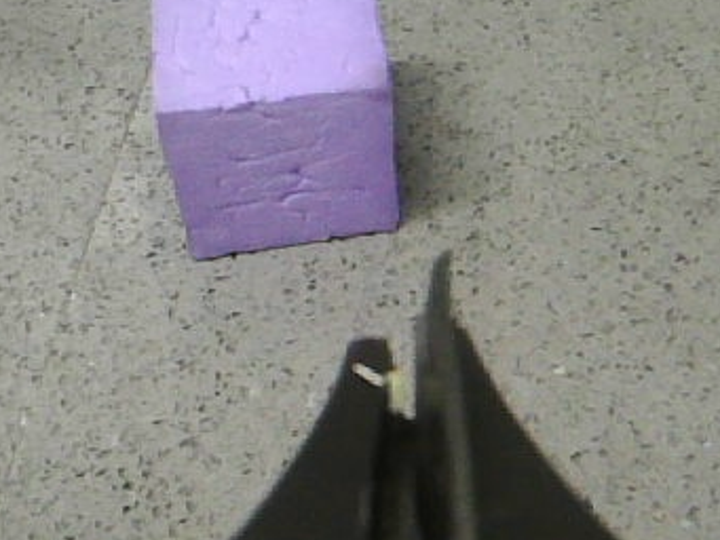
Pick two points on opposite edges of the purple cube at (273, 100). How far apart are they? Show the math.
Physical span ~ 5.6 cm
Edges: (157, 111), (388, 90)
Span in the image = sqrt((388 - 157)**2 + (111 - 90)**2) = 232 px
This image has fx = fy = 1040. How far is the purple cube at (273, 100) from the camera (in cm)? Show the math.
Depth = focal length * physical span / span in the image = 1040 * 5.6 / 232 = 25.1 cm
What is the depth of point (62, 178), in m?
0.313
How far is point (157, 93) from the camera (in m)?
0.252
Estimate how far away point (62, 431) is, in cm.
25.8
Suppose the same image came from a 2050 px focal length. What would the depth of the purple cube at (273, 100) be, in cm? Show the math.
Depth = focal length * physical span / span in the image = 2050 * 5.6 / 232 = 49.5 cm
